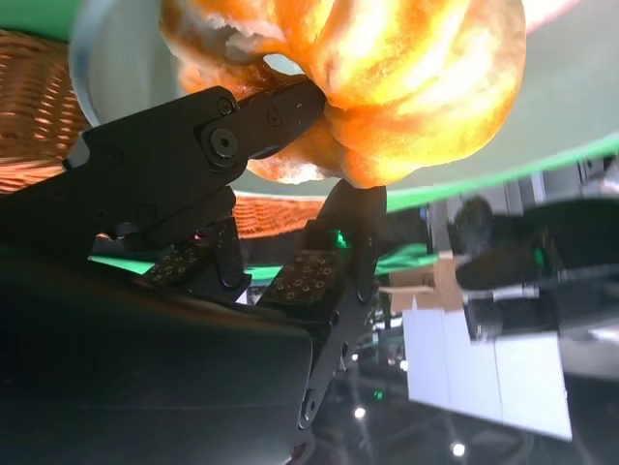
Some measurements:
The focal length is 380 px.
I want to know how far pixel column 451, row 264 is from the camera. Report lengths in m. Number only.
2.178
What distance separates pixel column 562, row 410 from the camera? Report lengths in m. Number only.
1.844
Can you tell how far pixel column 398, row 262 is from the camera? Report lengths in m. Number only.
1.152
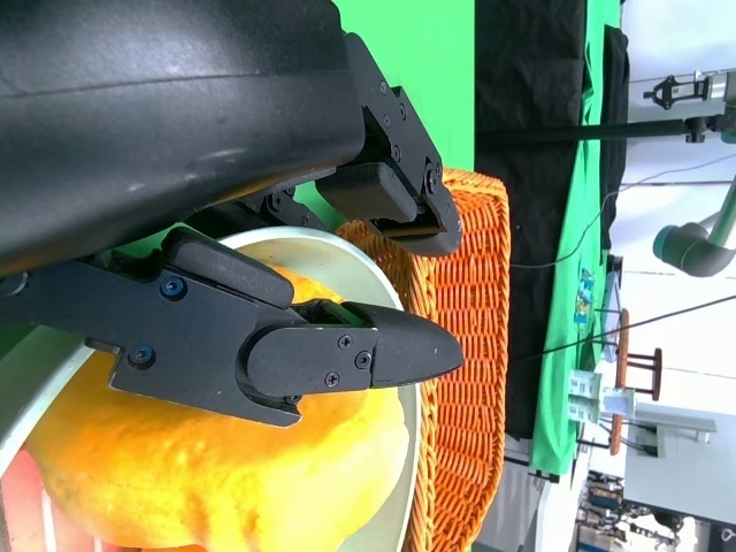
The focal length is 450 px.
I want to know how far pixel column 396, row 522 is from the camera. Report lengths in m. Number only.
0.225
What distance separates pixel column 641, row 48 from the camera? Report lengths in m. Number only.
1.495
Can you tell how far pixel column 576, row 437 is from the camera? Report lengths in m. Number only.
0.945
